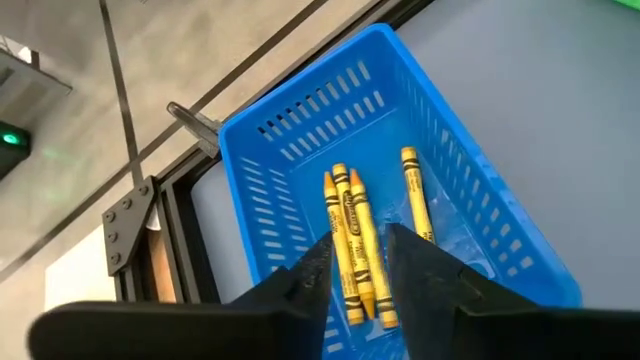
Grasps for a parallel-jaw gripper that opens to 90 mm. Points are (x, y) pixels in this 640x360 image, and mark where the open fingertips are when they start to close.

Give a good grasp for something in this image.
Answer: [[378, 193], [484, 136]]

